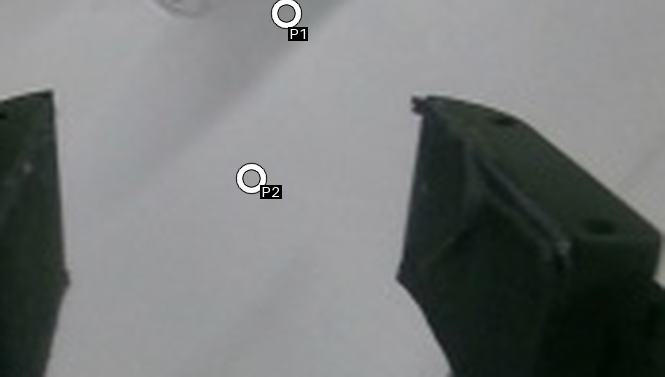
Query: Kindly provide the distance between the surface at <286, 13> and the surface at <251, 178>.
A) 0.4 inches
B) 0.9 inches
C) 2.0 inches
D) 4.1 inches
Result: C
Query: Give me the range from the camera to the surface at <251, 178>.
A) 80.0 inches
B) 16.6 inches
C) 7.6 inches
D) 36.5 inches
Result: C
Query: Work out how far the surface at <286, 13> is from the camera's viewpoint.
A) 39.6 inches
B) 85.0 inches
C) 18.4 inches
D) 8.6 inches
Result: D
